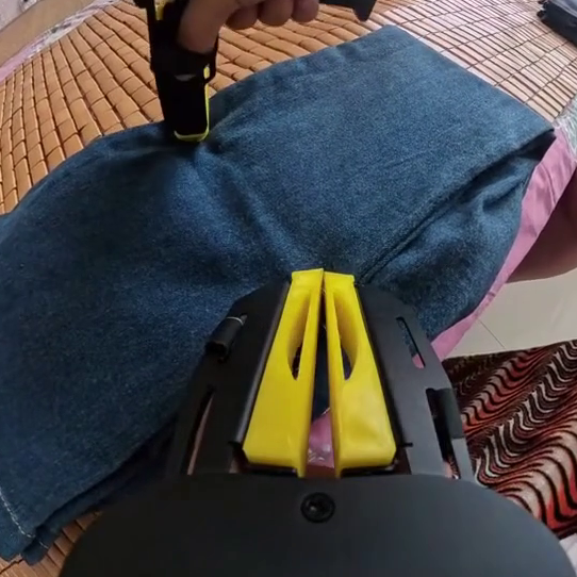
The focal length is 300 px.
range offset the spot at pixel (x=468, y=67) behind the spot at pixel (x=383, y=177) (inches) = 3.4
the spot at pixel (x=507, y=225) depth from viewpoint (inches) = 7.1
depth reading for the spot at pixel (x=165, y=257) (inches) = 7.3
